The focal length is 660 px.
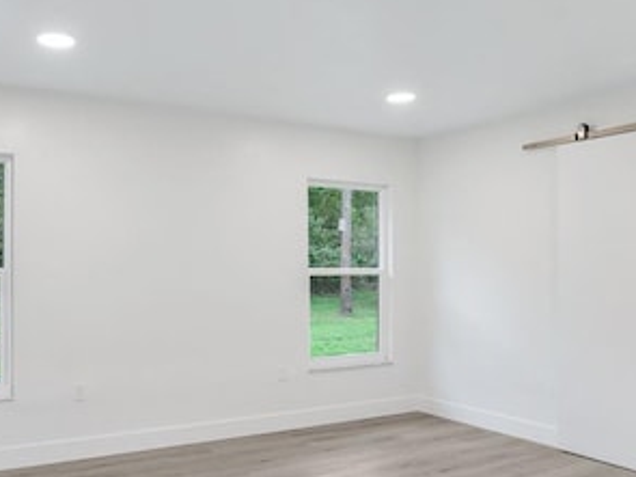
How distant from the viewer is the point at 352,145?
5.92 meters

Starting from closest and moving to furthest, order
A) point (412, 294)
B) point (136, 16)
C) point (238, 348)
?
point (136, 16) < point (238, 348) < point (412, 294)

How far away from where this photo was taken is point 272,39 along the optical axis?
3594 mm

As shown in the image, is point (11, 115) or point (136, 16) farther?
point (11, 115)

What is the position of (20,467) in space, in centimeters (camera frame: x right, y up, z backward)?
(-196, -151, -406)

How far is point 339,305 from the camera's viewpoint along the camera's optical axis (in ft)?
19.3

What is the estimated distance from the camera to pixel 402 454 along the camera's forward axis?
4.79 m

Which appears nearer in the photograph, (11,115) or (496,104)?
(11,115)

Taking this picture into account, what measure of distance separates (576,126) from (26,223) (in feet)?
12.8

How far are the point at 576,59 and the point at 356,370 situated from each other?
3.00m

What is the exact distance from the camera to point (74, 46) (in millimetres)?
3520

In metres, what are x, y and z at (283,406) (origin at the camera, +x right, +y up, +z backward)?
(-0.30, -1.39, -5.37)

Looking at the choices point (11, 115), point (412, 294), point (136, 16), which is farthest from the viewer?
point (412, 294)

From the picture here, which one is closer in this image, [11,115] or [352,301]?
[11,115]

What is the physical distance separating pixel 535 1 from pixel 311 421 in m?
3.61

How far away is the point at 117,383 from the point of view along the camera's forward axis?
14.8 ft

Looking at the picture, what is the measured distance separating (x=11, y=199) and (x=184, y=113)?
4.81 ft

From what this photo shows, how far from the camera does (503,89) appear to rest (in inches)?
188

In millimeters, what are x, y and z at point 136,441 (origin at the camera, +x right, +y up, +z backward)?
(-1318, -1471, -4585)

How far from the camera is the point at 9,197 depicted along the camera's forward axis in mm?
4163

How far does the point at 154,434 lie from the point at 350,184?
8.96ft

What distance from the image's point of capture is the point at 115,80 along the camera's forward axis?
4173 millimetres

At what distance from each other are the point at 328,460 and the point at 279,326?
1232 millimetres
